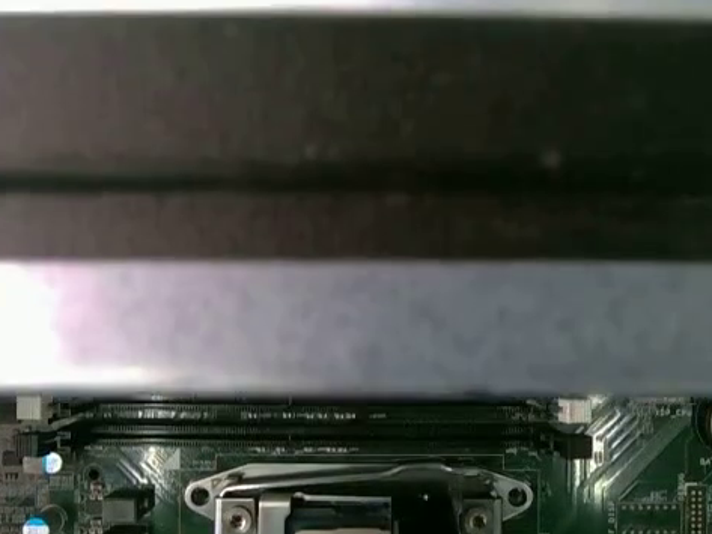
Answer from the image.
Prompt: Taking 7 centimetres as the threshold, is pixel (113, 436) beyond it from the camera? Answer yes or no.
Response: Yes

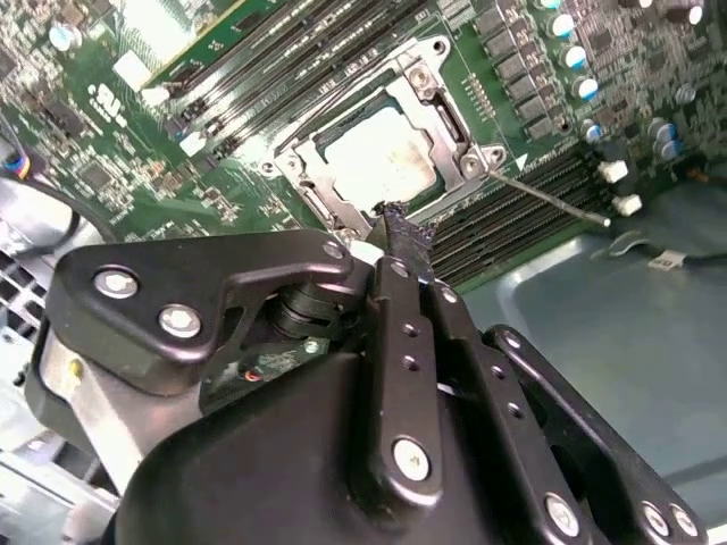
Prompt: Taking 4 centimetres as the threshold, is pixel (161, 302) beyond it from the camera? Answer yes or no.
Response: Yes

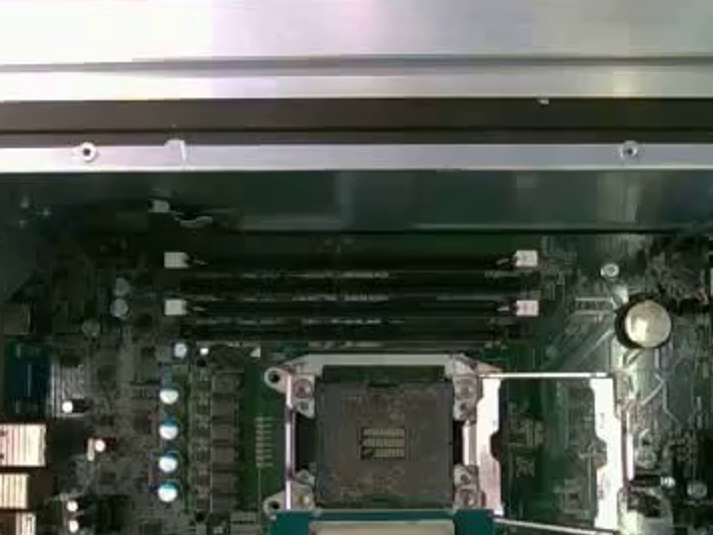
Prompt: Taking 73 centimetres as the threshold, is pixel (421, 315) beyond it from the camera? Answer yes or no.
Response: No

